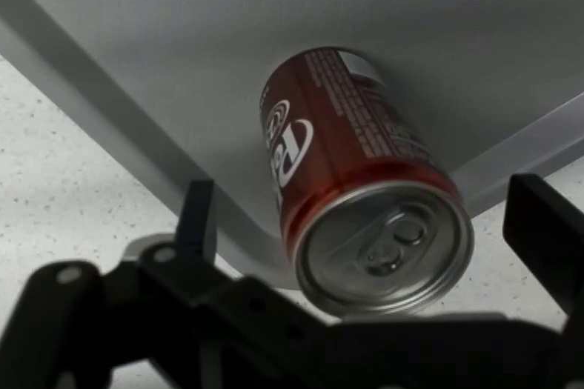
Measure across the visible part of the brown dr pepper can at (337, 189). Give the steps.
Actual size ≈ 5.0 cm
Edge pixels: (280, 213), (428, 153)
Size in pixels = √((428 − 280)² + (213 − 153)²) = 160 px
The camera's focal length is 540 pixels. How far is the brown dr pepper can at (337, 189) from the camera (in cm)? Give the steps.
Depth = focal length × actual size ÷ size in pixels = 540 × 5.0 ÷ 160 = 16.9 cm
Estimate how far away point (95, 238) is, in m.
0.27
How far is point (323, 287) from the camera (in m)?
0.17
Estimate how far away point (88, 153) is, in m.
0.25
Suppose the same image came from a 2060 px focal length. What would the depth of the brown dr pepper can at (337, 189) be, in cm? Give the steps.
Depth = focal length × actual size ÷ size in pixels = 2060 × 5.0 ÷ 160 = 64.4 cm
